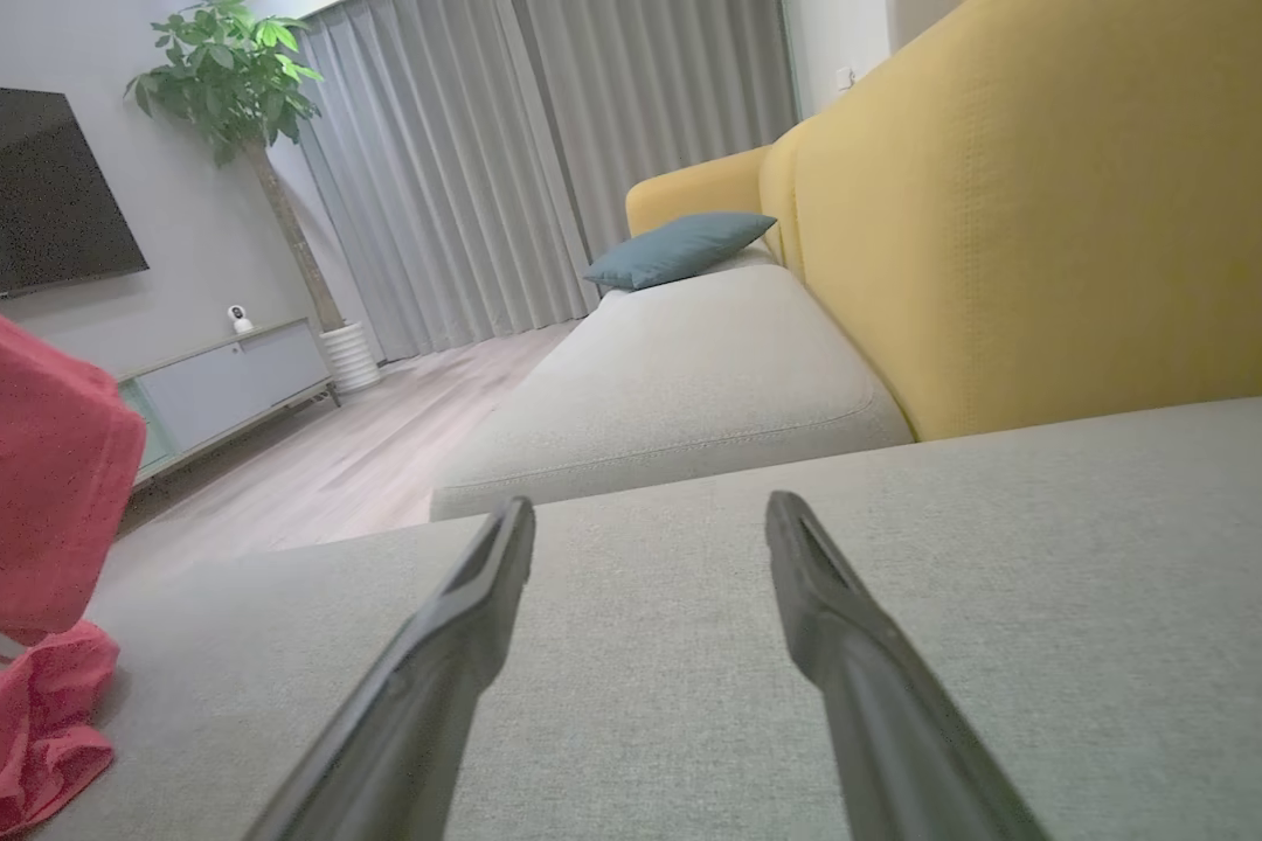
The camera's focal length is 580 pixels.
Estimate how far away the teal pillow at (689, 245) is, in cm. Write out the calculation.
Actual span ≈ 51.5 cm
Endpoints: (600, 283), (762, 215)
Span in the image = √((762 − 600)² + (283 − 215)²) = 176 px
Distance from the camera = focal length × actual span ÷ span in the image = 580 × 51.5 ÷ 176 = 169.7 cm
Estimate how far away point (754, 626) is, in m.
0.264
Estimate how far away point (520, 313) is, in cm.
387.6
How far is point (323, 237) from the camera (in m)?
3.706
